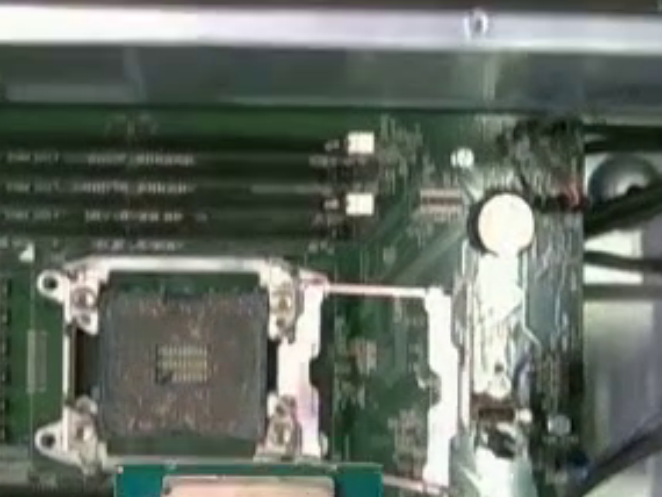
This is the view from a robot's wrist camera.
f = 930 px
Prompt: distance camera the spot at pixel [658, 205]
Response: 360 millimetres

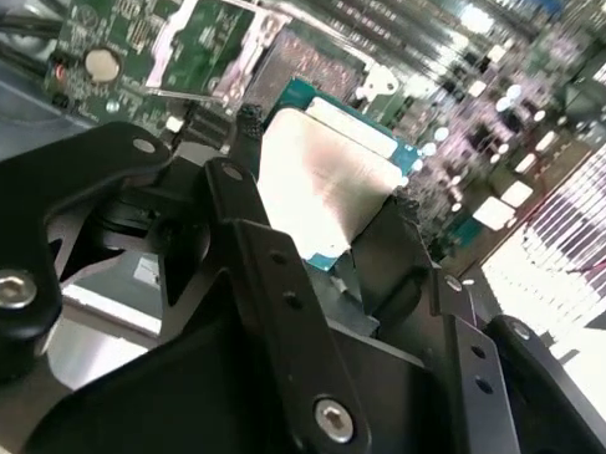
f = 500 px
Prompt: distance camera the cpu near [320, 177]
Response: 144 millimetres

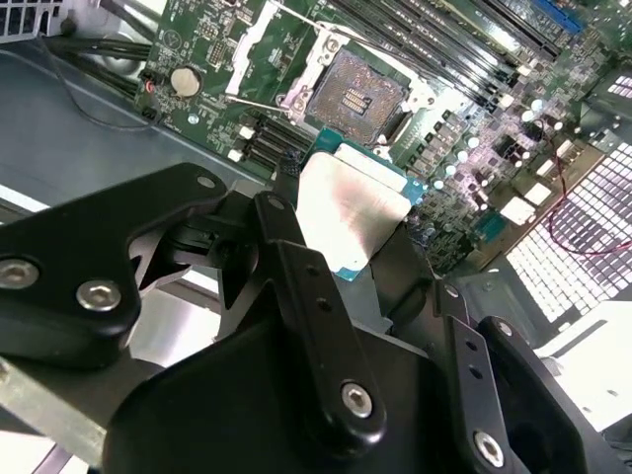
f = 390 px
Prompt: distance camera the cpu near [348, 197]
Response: 142 millimetres

